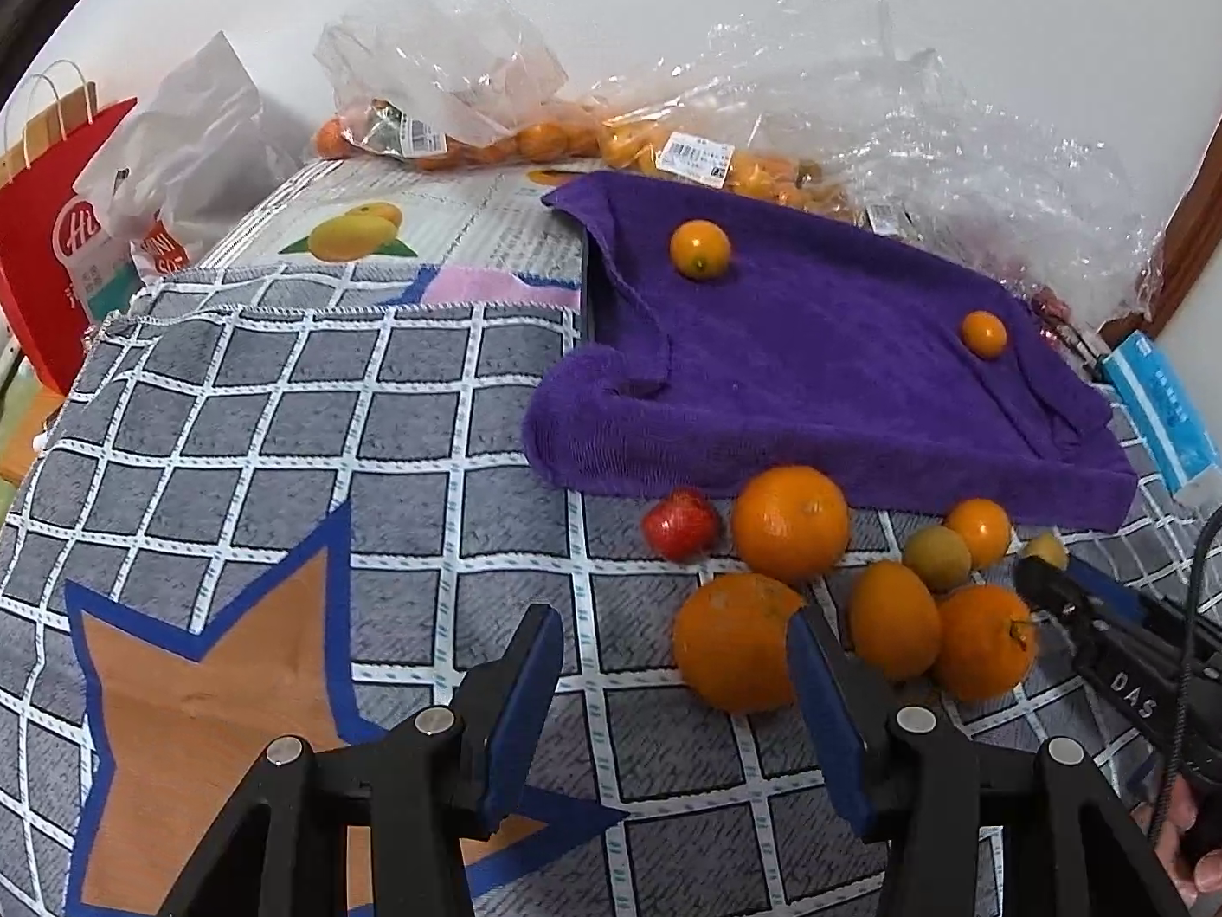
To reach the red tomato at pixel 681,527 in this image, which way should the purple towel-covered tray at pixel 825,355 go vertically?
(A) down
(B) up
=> (A)
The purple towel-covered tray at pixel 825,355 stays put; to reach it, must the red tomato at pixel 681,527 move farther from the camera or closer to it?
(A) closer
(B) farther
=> (B)
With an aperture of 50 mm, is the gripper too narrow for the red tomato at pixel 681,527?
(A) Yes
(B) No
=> (B)
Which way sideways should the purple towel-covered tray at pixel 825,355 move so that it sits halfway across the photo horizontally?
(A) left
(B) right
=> (A)
